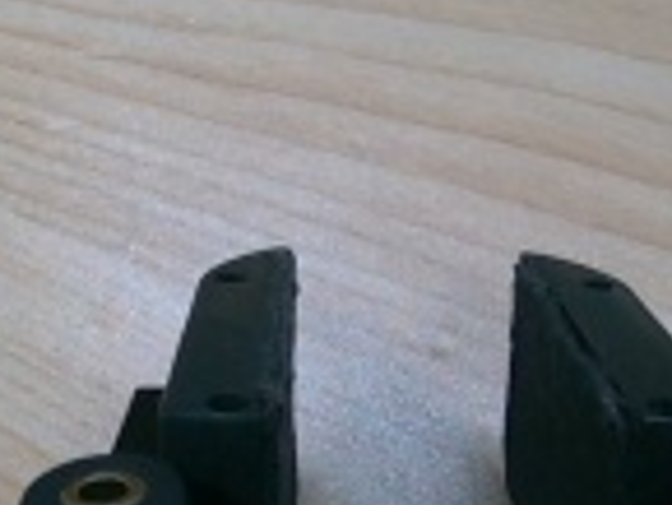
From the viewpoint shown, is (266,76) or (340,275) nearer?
(340,275)

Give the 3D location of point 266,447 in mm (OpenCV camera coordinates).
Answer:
(-5, 14, 74)

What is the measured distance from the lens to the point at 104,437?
11.7 centimetres

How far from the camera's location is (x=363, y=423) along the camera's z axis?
0.382 feet

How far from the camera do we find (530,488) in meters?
0.096

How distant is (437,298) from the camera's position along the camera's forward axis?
0.126 metres

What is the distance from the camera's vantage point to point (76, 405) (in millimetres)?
119

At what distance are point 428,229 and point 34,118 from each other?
0.196 ft

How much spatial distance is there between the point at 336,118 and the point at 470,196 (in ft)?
0.076

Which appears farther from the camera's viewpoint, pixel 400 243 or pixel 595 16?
pixel 595 16

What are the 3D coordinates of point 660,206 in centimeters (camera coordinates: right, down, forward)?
(4.3, -0.6, 13.3)

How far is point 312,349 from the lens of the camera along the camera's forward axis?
12.2 cm

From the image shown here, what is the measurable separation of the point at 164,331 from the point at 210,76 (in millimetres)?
44

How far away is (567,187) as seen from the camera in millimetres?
136

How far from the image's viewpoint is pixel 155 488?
7.1 centimetres

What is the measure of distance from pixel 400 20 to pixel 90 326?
0.220 ft

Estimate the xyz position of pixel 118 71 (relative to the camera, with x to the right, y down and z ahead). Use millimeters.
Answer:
(-32, -27, 151)

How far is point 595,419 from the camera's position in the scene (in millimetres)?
73

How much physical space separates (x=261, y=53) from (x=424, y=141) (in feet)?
0.097

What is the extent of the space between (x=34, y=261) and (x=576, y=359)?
0.261 ft

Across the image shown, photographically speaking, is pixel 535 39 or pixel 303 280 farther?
pixel 535 39
